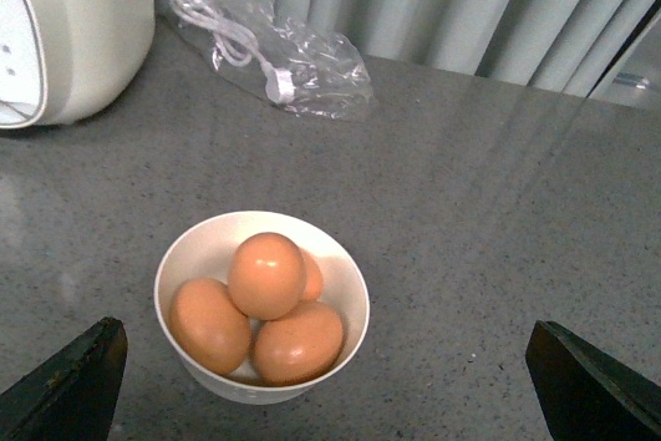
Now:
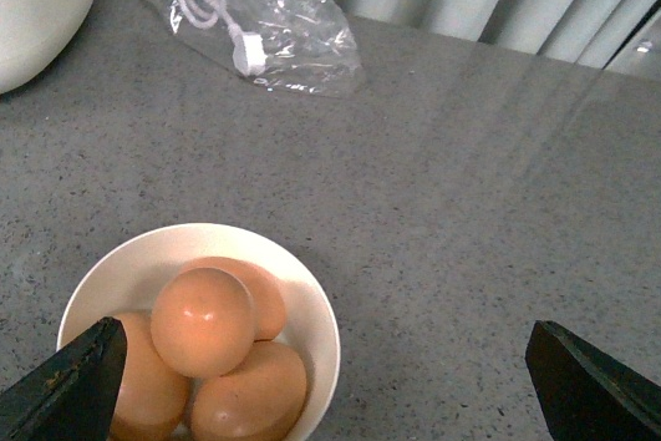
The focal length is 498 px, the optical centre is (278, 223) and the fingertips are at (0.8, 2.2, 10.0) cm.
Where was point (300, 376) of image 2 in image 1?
[338, 324]
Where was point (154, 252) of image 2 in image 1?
[218, 233]
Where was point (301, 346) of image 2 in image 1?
[337, 306]
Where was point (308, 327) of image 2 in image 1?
[342, 291]
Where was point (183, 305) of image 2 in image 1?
[256, 256]
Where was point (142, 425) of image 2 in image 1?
[219, 351]
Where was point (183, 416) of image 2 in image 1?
[248, 353]
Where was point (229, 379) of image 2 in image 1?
[284, 322]
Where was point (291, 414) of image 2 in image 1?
[332, 351]
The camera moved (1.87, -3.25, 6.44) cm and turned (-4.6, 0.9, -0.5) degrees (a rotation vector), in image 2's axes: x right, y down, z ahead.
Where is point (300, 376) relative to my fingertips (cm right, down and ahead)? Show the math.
Same point in image 1: (338, 324)
Lens distortion: small
With the camera's turn undone = (338, 324) rotated by (4.6, -0.9, 0.5) degrees = (329, 283)
Disparity in y = 283 − 376 = -93 px
Pixels from centre = 283 − 223 = 60 px
Depth = (focal length × move down − pixels from centre × move ahead) / disparity = (498 × (-3.25) − 60 × 6.44) / (-93) = (-1618.5 − 386.4) / (-93) = -2004.9 / (-93) = 21.6 cm
Right of the camera = (x − centre x) × depth / focal length = (300 − 278) × 21.6 / 498 = 1.0 cm
Down from the camera = (y − centre y) × depth / focal length = (376 − 223) × 21.6 / 498 = 6.6 cm
From the fingertips = (right, down, depth) − fingertips = (1.0, 6.6, 21.6) − (0.8, 2.2, 10.0) = (0.2, 4.4, 11.6) cm
Would closing now pinch that exact spot? no
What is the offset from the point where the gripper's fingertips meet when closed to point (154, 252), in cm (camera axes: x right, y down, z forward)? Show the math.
Same point in image 1: (218, 233)
Lens distortion: small
With the camera's turn undone = (218, 233) rotated by (4.6, -0.9, 0.5) degrees = (210, 192)
Disparity in y = 192 − 252 = -60 px
Pixels from centre = 192 − 223 = -31 px
Depth = (focal length × move down − pixels from centre × move ahead) / disparity = (498 × (-3.25) − (-31) × 6.44) / (-60) = (-1618.5 − (-199.64)) / (-60) = -1418.86 / (-60) = 23.6 cm
Right of the camera = (x − centre x) × depth / focal length = (154 − 278) × 23.6 / 498 = -5.9 cm
Down from the camera = (y − centre y) × depth / focal length = (252 − 223) × 23.6 / 498 = 1.4 cm
From the fingertips = (right, down, depth) − fingertips = (-5.9, 1.4, 23.6) − (0.8, 2.2, 10.0) = (-6.7, -0.8, 13.6) cm
Would closing now pinch that exact spot? no
